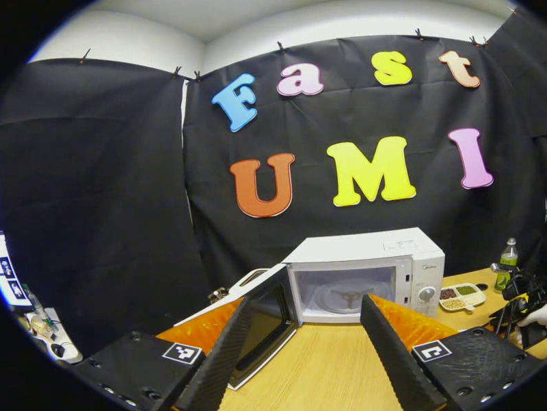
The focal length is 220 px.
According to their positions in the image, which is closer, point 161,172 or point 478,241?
point 478,241

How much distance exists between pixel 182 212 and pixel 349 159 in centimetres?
80.2

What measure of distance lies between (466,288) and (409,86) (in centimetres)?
92.4

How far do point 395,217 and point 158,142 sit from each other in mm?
1127

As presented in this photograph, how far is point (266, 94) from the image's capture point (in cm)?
90.6

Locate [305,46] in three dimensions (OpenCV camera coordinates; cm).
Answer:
(11.4, -89.8, 81.2)

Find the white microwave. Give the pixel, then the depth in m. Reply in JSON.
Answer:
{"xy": [368, 257], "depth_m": 0.430}

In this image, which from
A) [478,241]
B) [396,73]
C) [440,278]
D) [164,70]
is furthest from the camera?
[164,70]

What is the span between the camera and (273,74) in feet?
2.909

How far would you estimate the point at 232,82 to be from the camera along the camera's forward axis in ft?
3.151

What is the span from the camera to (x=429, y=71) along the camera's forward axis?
2.022 feet

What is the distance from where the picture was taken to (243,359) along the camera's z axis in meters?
0.359

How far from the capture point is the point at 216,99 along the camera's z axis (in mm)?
997

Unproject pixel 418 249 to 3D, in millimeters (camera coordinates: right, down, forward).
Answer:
(317, 113, 397)

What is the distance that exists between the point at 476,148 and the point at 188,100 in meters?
1.474

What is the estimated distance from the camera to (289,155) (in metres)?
0.881

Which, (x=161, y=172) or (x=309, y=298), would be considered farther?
(x=161, y=172)

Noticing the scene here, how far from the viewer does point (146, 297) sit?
0.788m

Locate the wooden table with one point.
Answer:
(313, 381)
